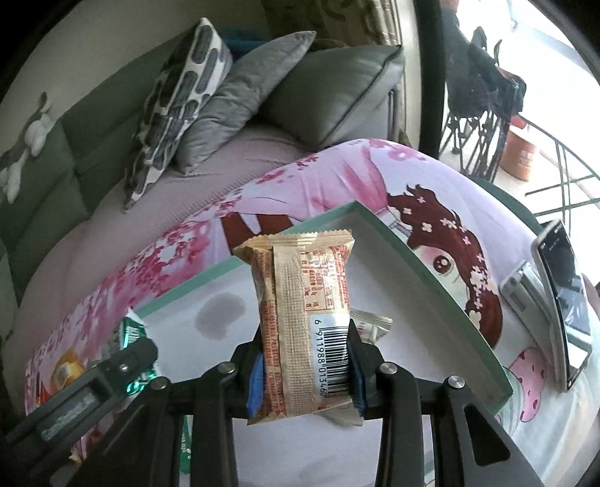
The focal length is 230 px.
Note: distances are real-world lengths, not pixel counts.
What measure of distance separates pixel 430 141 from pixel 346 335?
95.4 centimetres

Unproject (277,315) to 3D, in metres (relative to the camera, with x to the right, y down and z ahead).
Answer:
(-0.011, 0.021, 0.094)

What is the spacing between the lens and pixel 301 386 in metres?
0.085

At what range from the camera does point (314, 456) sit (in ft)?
0.412

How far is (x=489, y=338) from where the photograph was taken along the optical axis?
5.70 inches

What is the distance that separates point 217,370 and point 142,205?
1.500 feet

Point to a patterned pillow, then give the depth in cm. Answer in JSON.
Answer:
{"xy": [180, 97], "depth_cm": 28.4}

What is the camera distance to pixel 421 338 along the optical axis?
0.531 feet

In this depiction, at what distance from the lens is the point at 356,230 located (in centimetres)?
23.1

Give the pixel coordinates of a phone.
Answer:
(566, 300)

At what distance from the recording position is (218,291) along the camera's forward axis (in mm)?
227

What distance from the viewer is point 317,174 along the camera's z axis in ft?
1.034

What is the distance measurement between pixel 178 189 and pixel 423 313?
17.22 inches

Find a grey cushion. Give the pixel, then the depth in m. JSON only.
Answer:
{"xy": [240, 97], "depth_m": 0.359}

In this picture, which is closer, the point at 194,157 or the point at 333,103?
the point at 333,103

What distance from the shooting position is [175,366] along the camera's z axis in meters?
0.186

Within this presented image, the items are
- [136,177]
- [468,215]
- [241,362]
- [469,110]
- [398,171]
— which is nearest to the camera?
[241,362]

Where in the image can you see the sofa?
(68, 157)

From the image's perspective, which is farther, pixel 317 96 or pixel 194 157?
pixel 194 157

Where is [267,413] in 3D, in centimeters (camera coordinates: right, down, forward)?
(-1.6, 6.4, 8.4)

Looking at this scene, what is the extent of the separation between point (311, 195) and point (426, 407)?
0.883ft
